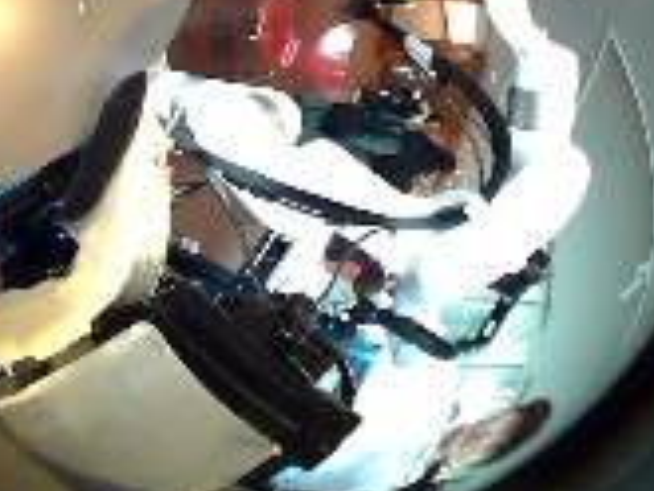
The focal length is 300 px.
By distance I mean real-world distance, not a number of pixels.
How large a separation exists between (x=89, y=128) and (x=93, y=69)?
0.092 meters

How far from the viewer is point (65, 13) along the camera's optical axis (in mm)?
194

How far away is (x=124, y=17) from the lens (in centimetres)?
27.1

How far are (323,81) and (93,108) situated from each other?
1.328 metres

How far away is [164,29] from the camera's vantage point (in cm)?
34.8

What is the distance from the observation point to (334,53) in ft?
4.652

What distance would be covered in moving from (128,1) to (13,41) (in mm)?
185

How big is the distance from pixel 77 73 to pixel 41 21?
0.296 ft

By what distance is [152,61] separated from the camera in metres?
0.365

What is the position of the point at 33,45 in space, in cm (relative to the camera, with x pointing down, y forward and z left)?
(-17.0, 18.9, 33.3)

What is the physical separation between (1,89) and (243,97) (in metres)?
0.338

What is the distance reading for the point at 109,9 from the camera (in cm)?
24.1

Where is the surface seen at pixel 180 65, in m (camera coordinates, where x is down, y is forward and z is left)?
(-0.837, 1.232, 0.728)

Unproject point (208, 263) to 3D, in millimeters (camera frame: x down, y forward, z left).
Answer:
(68, 891, 312)

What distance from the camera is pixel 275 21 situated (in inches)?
48.83

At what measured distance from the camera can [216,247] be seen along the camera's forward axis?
2651 millimetres

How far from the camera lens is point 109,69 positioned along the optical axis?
30.3 cm
